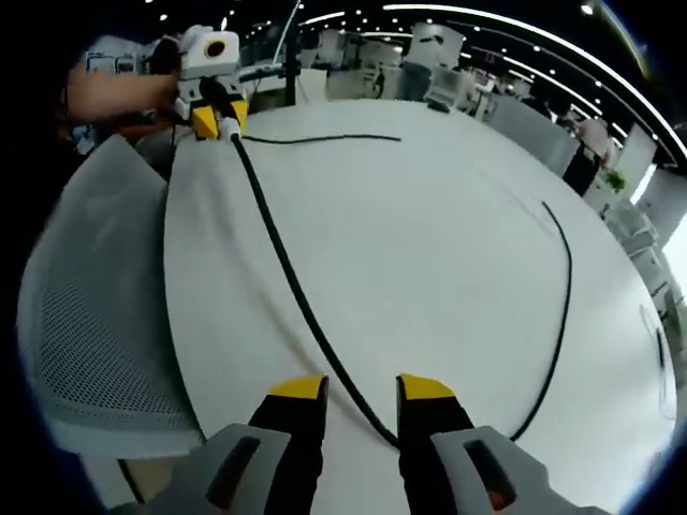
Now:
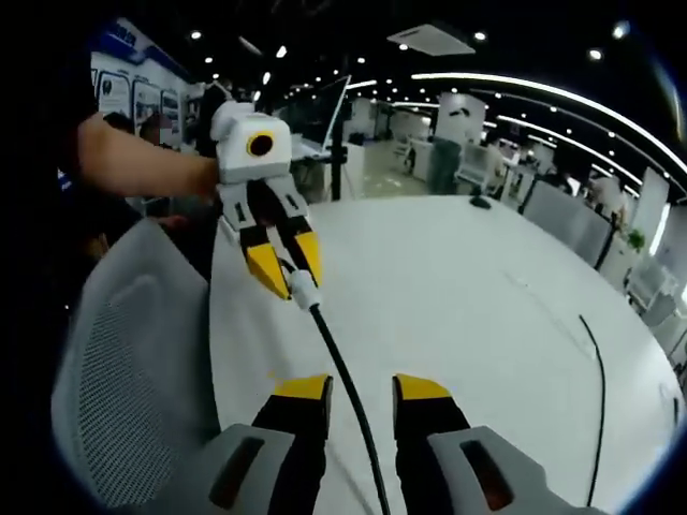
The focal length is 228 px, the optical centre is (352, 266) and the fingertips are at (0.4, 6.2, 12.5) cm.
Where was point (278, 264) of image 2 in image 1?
[215, 120]
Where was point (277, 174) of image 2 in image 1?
[226, 73]
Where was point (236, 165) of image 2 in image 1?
[195, 65]
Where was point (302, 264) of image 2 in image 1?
[232, 116]
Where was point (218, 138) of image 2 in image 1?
[183, 51]
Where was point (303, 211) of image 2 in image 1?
[240, 91]
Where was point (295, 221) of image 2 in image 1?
[233, 96]
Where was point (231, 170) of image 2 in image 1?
[190, 68]
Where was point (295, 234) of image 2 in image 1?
[231, 101]
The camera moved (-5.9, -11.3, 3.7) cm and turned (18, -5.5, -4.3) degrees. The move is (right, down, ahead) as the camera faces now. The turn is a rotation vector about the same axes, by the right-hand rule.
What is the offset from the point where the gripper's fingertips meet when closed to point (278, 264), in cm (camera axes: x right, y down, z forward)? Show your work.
In image 1: (215, 120)
Lens distortion: too large to triangulate
Estimated depth ≈ 17.8 cm
Right of the camera ≈ -6.0 cm
Down from the camera ≈ -0.2 cm
Offset = (right, down, depth) - fingertips = (-6.0, -0.2, 17.8) - (0.4, 6.2, 12.5) = (-6.4, -6.4, 5.3) cm
Is that point where the fingertips would close? no
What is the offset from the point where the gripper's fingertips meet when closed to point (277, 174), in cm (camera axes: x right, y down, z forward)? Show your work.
In image 1: (226, 73)
Lens distortion: too large to triangulate
Estimated depth ≈ 22.1 cm
Right of the camera ≈ -8.1 cm
Down from the camera ≈ -9.9 cm
Offset = (right, down, depth) - fingertips = (-8.1, -9.9, 22.1) - (0.4, 6.2, 12.5) = (-8.5, -16.1, 9.6) cm
Is that point where the fingertips would close? no
